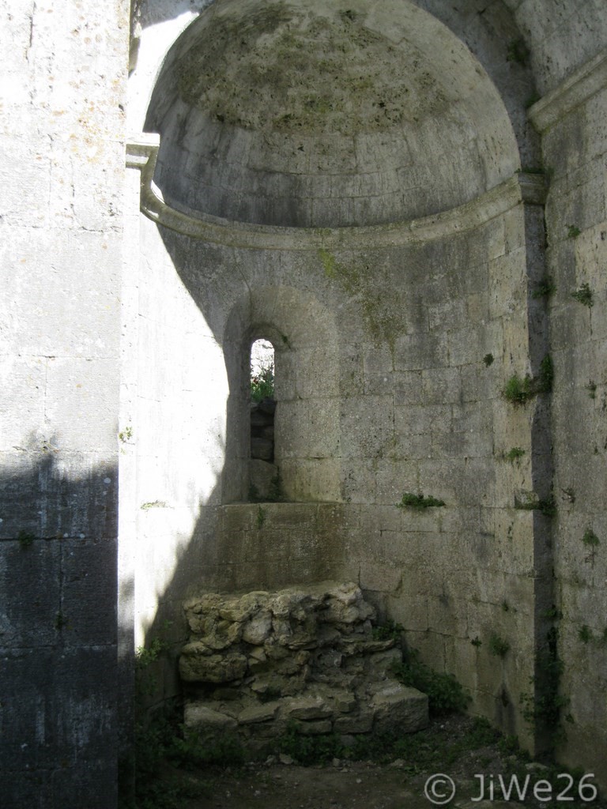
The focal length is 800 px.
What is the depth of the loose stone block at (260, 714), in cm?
723.8
